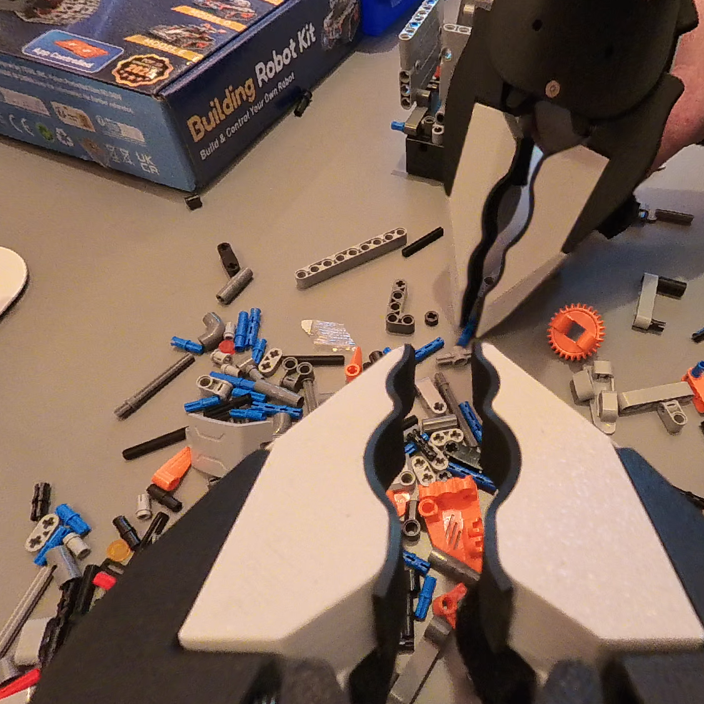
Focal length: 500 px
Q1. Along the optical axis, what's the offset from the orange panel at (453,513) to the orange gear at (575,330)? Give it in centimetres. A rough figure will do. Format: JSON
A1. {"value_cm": 5}

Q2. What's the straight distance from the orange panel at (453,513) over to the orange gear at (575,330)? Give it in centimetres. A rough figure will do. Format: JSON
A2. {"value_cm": 12}

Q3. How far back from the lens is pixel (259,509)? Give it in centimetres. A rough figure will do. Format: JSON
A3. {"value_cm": 8}

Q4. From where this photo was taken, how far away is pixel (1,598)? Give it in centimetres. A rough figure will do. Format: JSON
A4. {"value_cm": 21}

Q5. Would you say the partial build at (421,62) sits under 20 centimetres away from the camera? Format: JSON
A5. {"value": false}

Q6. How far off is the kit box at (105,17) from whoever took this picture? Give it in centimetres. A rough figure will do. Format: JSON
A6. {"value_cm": 36}

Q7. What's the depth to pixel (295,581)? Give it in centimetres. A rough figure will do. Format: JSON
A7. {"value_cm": 7}

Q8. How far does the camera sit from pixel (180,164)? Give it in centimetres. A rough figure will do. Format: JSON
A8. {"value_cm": 34}

